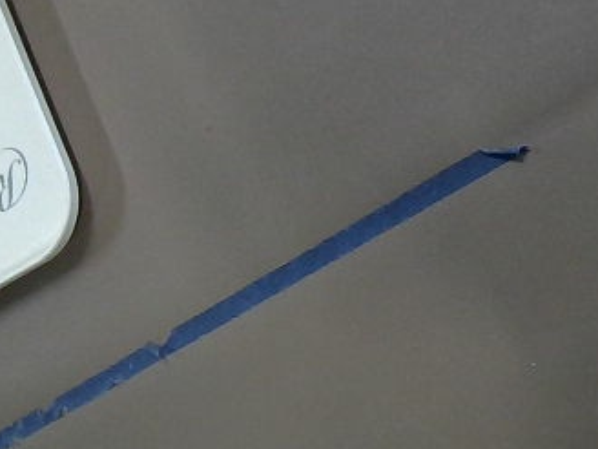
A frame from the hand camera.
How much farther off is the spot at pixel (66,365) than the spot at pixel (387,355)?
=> The spot at pixel (66,365) is 8cm farther back.
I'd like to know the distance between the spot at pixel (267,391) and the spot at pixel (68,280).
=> 12cm or so.
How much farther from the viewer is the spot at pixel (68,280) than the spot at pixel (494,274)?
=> Depth difference is 10cm.
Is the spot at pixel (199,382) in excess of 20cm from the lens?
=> yes
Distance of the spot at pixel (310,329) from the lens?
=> The spot at pixel (310,329) sits about 37cm away.
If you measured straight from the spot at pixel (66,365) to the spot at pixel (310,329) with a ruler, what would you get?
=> Approximately 14cm.
